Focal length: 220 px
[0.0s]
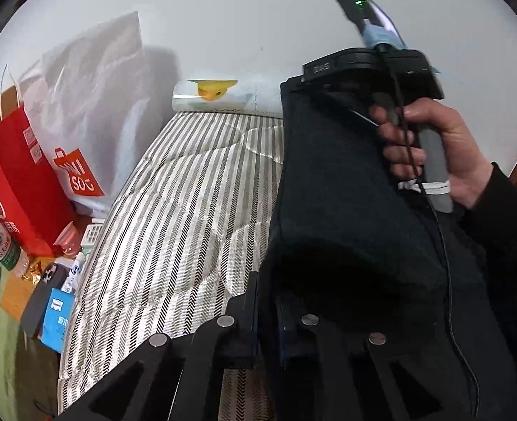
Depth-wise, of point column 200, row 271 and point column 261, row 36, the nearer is point column 200, row 271.
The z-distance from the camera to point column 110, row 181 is 27.4 centimeters.
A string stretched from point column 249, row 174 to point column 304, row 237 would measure 9.4 centimeters.
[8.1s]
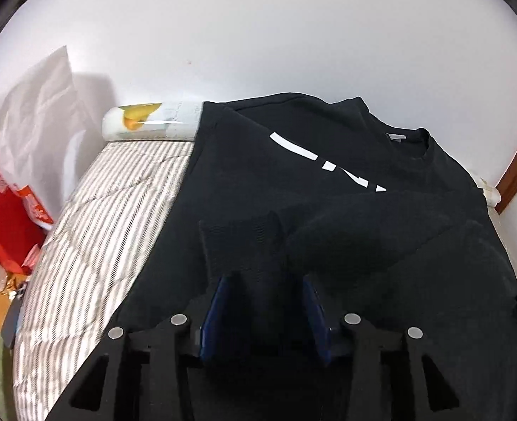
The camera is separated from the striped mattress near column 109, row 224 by 16.9 centimeters.
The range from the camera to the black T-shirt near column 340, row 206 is 17.4 centimeters.
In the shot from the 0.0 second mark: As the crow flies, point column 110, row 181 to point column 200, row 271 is 24.8 centimeters.
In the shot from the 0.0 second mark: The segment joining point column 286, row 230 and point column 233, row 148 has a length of 13.2 centimeters.
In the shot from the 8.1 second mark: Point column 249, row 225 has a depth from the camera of 15.3 centimeters.
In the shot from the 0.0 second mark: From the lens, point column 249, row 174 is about 20.3 centimeters away.
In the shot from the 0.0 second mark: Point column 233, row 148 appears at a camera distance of 23.0 centimeters.
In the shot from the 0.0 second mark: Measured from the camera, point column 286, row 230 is 13.3 centimeters away.
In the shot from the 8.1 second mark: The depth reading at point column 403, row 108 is 27.8 centimeters.
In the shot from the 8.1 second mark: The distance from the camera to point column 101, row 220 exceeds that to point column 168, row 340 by 10.9 centimeters.
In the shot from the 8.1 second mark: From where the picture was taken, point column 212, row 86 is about 26.8 centimeters away.
